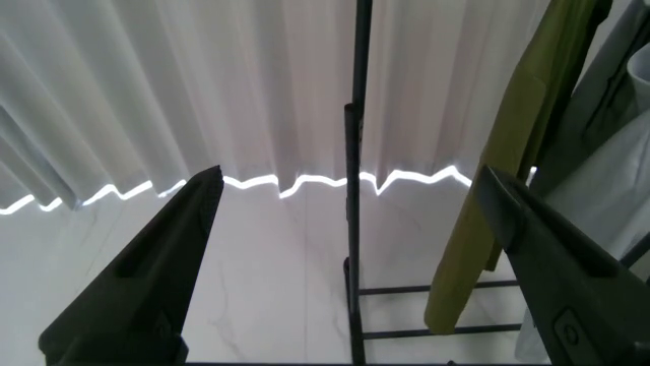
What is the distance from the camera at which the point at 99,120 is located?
111.8 cm

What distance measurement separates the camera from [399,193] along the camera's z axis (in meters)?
1.42

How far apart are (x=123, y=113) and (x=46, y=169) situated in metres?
0.39

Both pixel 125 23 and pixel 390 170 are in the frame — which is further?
pixel 390 170

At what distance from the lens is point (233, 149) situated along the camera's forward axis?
126.0 centimetres

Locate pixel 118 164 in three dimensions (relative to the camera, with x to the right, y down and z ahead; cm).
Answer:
(-77.1, -7.7, 124.3)

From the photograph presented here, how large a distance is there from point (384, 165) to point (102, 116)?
105.0 cm

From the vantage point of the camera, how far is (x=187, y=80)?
1061 mm

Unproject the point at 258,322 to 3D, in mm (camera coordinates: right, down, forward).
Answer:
(-189, 417, 989)

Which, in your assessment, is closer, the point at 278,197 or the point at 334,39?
the point at 334,39

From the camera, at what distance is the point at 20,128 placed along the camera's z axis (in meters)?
1.08

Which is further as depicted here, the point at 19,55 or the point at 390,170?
the point at 390,170

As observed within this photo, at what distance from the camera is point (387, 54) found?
102.0cm

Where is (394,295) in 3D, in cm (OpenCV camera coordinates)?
(23.9, 36.1, 106.7)

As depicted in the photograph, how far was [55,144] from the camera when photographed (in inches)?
44.80

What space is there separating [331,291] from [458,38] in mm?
904

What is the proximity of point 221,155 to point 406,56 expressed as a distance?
29.78 inches

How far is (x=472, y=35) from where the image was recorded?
102.7 cm

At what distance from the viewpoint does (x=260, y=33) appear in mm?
955

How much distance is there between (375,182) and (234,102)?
26.39 inches

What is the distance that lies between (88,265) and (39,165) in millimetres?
404
